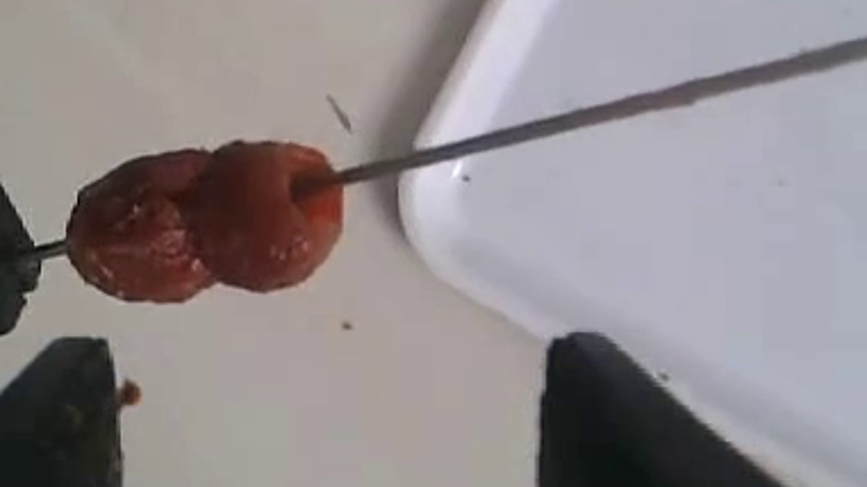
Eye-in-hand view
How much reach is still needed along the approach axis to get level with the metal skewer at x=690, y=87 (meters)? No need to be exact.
Approx. 0.24 m.

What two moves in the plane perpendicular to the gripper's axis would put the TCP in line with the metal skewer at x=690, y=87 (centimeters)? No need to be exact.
12 cm to the right, 5 cm down.

